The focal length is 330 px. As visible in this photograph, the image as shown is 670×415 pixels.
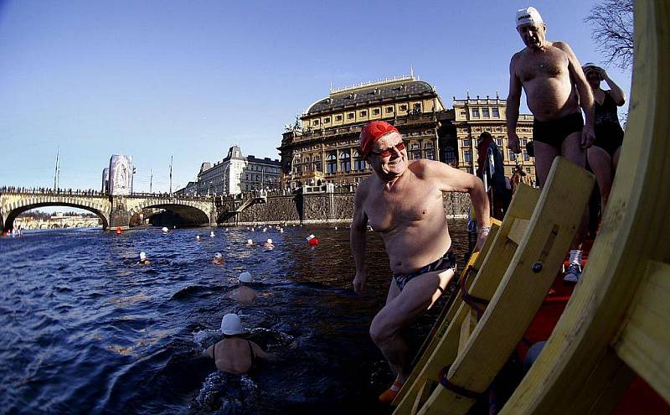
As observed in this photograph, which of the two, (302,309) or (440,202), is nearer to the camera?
(440,202)

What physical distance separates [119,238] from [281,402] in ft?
102

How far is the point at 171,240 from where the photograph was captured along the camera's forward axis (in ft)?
82.5

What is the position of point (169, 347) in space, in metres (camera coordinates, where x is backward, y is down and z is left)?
(-3.93, 1.68, 1.98)

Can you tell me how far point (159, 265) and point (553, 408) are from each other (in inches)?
506

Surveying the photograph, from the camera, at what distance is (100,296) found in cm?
689

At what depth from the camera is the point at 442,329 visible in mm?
2166

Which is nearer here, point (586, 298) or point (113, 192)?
point (586, 298)

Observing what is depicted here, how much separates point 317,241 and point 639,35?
17384 mm

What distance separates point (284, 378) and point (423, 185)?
2.22m

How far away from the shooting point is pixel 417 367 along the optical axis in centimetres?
205

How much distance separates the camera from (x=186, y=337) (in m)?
4.29

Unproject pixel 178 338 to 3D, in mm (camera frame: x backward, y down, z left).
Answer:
(-4242, 1693, 2024)

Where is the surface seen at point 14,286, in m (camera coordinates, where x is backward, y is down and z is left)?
(-8.39, 2.02, 8.21)

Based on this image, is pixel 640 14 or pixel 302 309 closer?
pixel 640 14

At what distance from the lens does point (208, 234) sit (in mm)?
31438

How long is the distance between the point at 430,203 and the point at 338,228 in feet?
91.4

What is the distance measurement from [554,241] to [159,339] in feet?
15.2

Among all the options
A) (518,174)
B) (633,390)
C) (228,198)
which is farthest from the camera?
(228,198)

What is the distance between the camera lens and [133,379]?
124 inches

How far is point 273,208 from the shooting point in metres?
47.9

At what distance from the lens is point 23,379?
9.94 feet

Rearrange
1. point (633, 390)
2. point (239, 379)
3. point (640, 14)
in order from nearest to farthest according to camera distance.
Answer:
1. point (640, 14)
2. point (633, 390)
3. point (239, 379)
